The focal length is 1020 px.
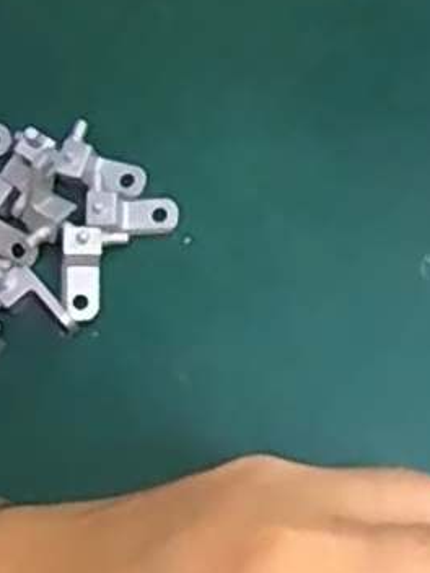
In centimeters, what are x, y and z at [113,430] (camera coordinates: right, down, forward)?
(-2.6, 3.7, 27.1)

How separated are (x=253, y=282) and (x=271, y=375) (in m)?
0.03

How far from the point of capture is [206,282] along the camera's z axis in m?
0.28

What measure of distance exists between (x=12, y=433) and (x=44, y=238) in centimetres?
5.1

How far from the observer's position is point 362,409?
265 millimetres

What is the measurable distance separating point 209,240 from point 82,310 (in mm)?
38

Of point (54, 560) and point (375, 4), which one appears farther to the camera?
point (375, 4)

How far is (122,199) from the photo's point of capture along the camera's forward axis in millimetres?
280

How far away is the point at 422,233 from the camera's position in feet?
0.90

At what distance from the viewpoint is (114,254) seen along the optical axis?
28.0cm

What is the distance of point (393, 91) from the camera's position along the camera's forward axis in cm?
28.4

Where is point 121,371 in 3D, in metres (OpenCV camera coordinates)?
(-0.024, 0.022, 0.274)

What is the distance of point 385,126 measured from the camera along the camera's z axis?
0.28 m

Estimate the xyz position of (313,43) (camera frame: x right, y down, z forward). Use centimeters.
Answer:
(2.8, -7.0, 28.8)

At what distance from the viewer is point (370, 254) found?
272 mm

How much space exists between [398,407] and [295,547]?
0.09 meters

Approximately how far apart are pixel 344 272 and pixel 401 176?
3.2cm

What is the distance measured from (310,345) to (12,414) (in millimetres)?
80

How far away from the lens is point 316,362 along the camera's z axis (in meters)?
0.27
